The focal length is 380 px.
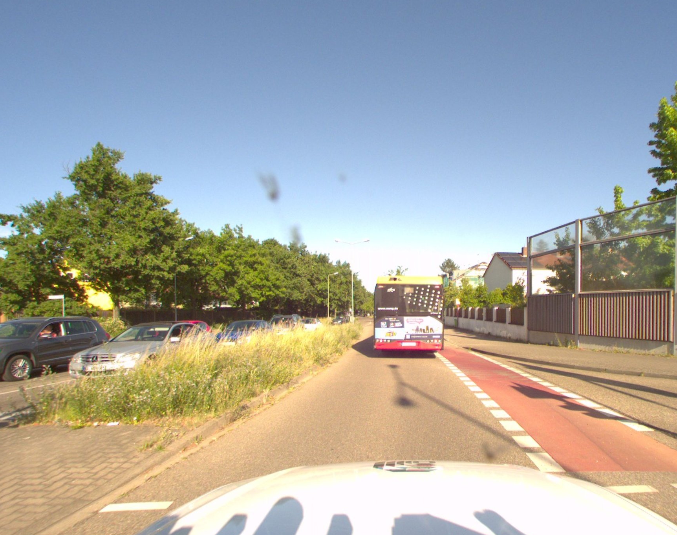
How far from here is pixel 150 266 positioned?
29311 mm

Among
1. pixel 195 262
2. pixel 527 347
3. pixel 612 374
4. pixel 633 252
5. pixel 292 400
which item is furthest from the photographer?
pixel 195 262

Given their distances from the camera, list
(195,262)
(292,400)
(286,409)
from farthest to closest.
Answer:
1. (195,262)
2. (292,400)
3. (286,409)

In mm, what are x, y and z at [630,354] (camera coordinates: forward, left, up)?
(11670, -10245, -2964)

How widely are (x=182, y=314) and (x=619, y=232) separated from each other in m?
40.9

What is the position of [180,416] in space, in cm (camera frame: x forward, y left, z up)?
(549, 215, -206)

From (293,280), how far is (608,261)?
184 feet

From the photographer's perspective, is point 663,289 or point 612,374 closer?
point 612,374

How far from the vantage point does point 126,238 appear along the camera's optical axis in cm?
2926

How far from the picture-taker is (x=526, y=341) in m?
18.7

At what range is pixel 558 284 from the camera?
16393 mm

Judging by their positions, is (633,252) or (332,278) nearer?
(633,252)

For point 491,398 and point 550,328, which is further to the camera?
point 550,328

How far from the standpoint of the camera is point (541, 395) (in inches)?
262

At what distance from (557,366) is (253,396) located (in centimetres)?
960

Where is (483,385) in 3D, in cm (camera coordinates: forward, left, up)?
(796, -327, -261)

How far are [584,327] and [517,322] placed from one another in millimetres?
6427

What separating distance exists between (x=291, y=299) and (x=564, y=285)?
52.5 meters

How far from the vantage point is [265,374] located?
729 cm

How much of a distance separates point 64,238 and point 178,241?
6939mm

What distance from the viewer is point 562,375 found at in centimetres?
920

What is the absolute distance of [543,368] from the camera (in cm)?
1071

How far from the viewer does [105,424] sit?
5499 mm
